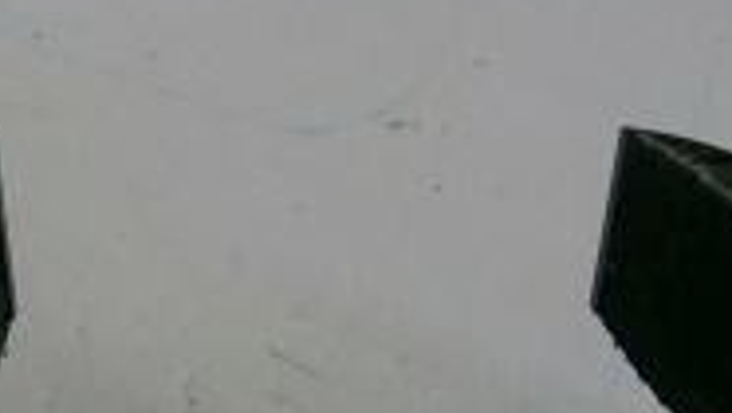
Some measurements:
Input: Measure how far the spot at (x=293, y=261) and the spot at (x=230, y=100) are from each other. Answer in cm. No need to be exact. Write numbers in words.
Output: six centimetres
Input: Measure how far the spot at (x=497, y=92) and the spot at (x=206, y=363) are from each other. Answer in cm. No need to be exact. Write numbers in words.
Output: twelve centimetres
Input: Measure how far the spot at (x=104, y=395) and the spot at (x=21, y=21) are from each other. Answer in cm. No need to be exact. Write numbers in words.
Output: fourteen centimetres
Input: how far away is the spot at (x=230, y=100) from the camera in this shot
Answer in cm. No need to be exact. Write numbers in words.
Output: twenty-four centimetres
